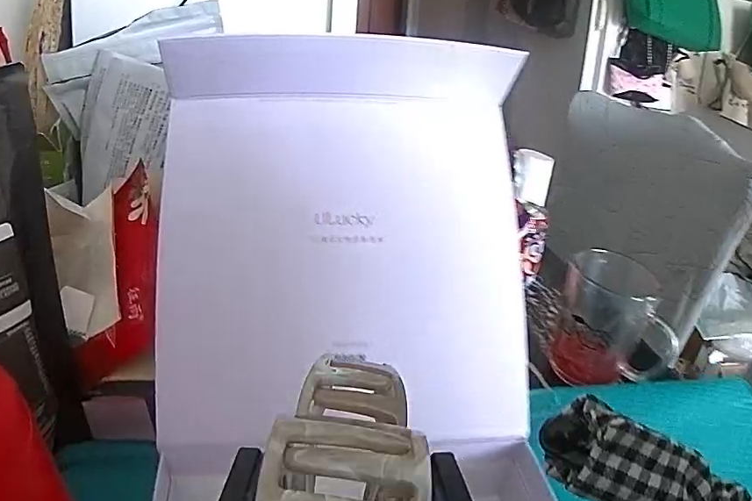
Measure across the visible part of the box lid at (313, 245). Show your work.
Real span ~ 21.7 cm
Edges: (159, 246), (517, 244)
Span in the image = sqrt((517 - 159)**2 + (246 - 244)**2) = 358 px
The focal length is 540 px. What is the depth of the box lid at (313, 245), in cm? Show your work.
Depth = focal length * real span / span in the image = 540 * 21.7 / 358 = 32.7 cm
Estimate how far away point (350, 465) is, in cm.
10.5
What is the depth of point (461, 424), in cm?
30.6
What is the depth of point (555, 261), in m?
0.673
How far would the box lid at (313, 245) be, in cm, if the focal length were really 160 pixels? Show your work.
Depth = focal length * real span / span in the image = 160 * 21.7 / 358 = 9.7 cm
